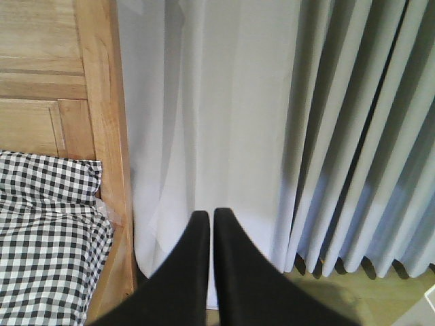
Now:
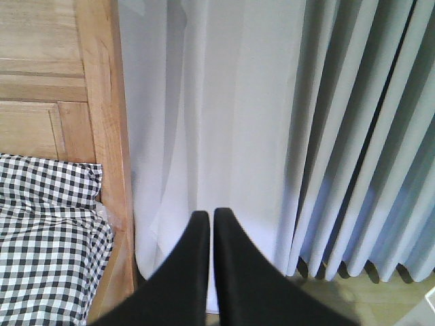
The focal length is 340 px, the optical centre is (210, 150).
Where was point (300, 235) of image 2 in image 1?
[297, 231]
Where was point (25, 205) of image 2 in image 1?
[26, 201]
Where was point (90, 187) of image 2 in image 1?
[89, 183]
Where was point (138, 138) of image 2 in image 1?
[137, 136]
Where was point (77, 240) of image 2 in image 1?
[77, 235]
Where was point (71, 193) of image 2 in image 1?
[71, 190]
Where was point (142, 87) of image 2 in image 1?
[141, 86]
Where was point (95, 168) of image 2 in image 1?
[95, 164]
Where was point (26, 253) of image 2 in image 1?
[28, 247]
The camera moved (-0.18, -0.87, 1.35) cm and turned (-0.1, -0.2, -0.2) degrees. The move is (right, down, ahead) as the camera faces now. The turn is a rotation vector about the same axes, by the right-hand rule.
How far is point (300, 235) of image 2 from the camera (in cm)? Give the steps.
Match in image 1: (297, 231)
Lens distortion: small
Without the rotation = (297, 231) rotated by (0.1, 0.2, 0.2) degrees = (298, 231)
Disparity in y = 231 - 235 = -4 px, too small to triangulate
Depth by eye ≈ 113.1 cm
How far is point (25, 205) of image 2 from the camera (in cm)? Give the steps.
Match in image 1: (26, 201)
Lens distortion: small
Without the rotation = (26, 201) rotated by (0.1, 0.2, 0.2) degrees = (27, 200)
Disparity in y = 200 - 205 = -5 px, too small to triangulate
Depth by eye ≈ 71.5 cm
